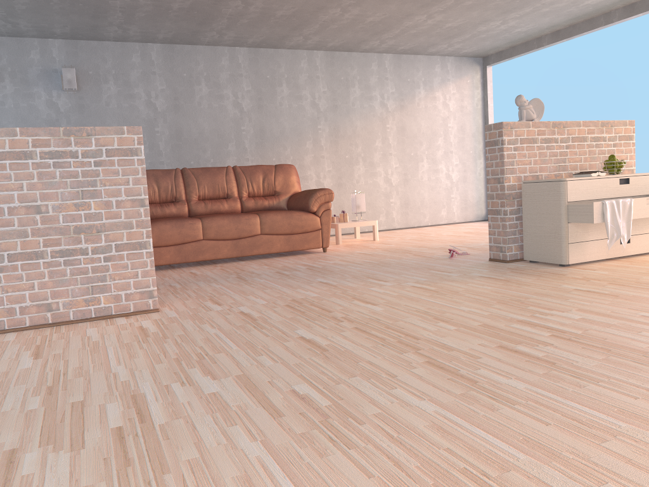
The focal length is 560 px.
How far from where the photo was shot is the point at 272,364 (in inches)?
83.2

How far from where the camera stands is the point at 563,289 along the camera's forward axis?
315 cm

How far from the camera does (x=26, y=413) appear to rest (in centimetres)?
177

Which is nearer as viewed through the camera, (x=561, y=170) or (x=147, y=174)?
(x=561, y=170)

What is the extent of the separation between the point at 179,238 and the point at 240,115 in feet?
8.23

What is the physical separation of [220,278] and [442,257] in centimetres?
188

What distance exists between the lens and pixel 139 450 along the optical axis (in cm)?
145

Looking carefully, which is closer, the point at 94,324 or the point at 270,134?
the point at 94,324

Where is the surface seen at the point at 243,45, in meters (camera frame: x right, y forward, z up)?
(-1.00, 6.96, 2.44)

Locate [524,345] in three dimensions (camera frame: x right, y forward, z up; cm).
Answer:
(76, 214, -39)

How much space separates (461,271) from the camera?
13.1 ft

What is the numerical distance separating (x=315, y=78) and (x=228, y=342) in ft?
18.4

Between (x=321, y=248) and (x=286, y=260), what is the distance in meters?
0.94

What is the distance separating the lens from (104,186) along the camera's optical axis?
3.08 meters

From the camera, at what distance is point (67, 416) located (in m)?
1.72

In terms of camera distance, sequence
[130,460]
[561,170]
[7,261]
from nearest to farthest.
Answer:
1. [130,460]
2. [7,261]
3. [561,170]

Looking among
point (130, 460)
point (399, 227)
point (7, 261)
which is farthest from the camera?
point (399, 227)

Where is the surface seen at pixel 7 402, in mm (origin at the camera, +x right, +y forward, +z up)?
(-1058, 1879, -531)

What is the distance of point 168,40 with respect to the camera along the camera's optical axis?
21.3 ft

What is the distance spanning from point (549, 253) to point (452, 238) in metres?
2.34

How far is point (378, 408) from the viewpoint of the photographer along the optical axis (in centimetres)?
163

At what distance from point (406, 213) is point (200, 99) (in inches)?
129

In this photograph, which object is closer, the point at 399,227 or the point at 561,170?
the point at 561,170
